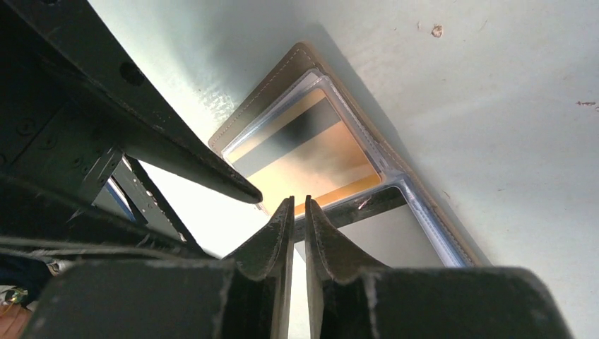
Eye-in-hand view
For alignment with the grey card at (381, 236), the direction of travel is right.
